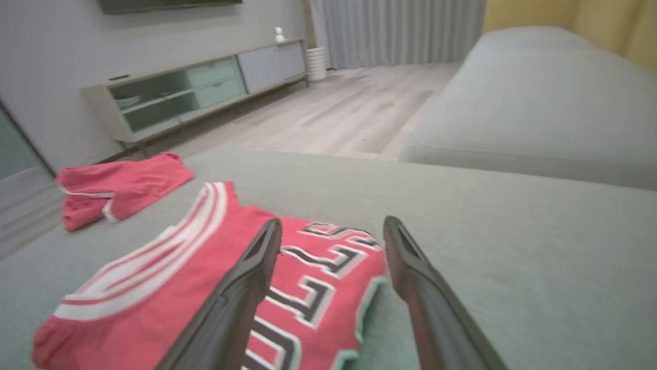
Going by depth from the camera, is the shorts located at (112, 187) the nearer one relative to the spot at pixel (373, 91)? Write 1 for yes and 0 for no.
1

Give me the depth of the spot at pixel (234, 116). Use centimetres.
229.1 centimetres

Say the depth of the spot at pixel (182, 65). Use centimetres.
173.6 centimetres

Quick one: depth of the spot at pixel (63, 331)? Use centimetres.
16.9 centimetres

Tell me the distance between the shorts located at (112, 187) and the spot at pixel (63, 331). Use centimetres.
24.2 centimetres

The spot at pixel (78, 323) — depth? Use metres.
0.170 metres

